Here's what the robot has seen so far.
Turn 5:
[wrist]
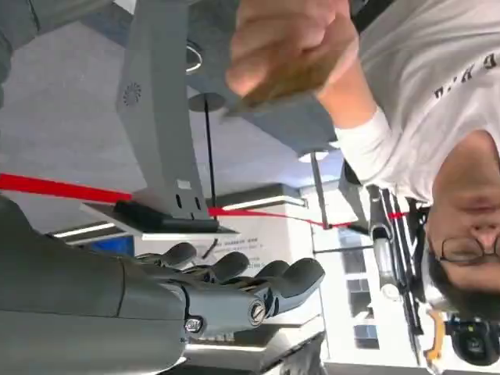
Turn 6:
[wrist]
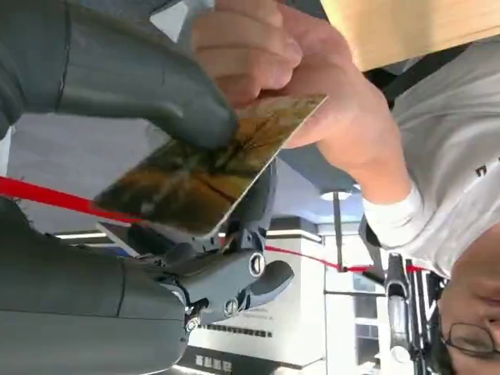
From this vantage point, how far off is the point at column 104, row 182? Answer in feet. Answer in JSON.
{"answer_ft": 13.0}
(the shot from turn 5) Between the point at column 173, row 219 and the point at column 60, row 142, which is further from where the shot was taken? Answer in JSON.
{"answer": "point at column 60, row 142"}
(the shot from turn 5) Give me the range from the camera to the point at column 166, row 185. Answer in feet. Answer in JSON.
{"answer_ft": 3.6}
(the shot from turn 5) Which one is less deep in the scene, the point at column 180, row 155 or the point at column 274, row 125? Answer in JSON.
{"answer": "point at column 180, row 155"}
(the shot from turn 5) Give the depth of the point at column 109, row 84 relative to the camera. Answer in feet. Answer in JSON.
{"answer_ft": 6.8}
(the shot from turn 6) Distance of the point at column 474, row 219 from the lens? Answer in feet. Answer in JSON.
{"answer_ft": 2.2}
